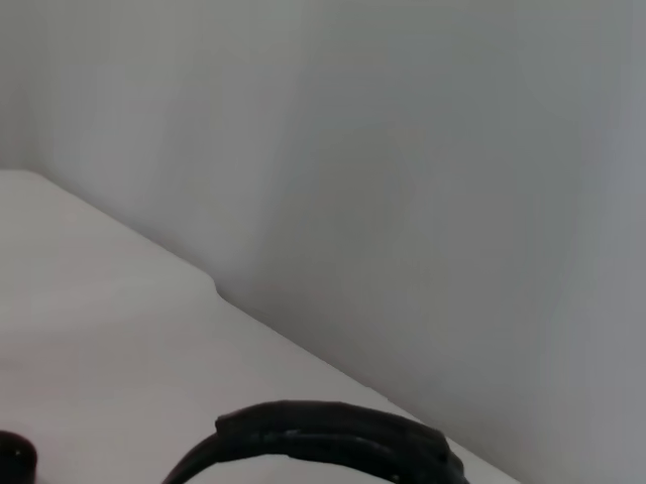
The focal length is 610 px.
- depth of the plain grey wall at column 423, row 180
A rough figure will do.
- 46 cm
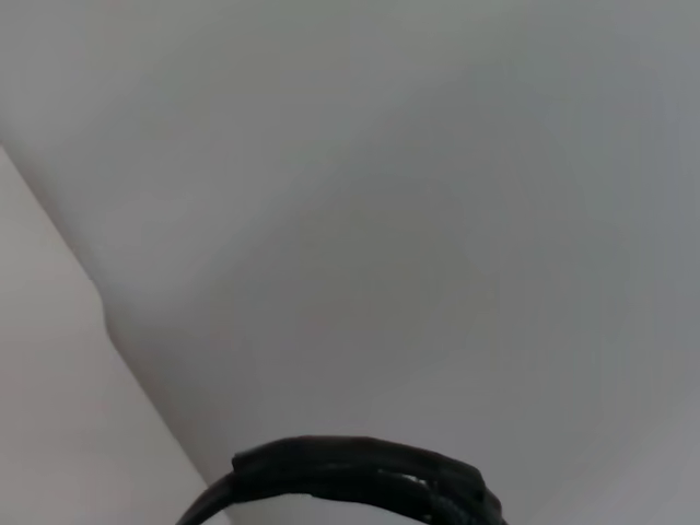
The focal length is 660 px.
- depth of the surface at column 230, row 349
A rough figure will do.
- 48 cm
